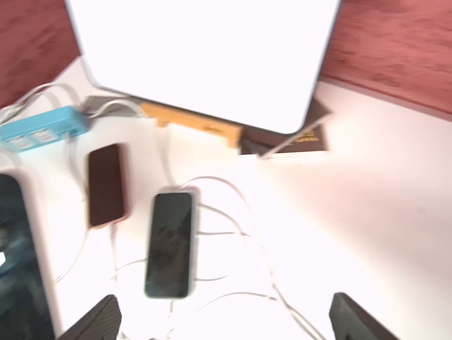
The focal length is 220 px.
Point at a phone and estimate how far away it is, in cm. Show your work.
Location: (167, 281)
Opposite edges: (149, 243), (193, 246)
Size in the image = √((193 − 149)² + (246 − 243)²) = 44 px
Real size ≈ 7.1 cm
Depth = focal length × real size / size in the image = 220 × 7.1 / 44 = 35.5 cm
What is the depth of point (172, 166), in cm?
41.3
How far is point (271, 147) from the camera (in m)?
0.371
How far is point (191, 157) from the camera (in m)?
0.416
